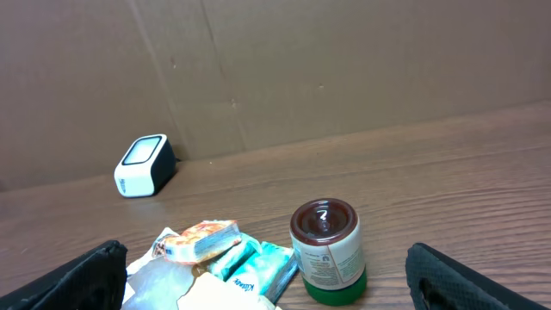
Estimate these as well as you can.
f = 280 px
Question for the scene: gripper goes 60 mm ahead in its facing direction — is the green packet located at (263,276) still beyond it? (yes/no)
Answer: yes
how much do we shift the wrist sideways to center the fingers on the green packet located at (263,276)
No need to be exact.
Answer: Roughly 0.01 m to the left.
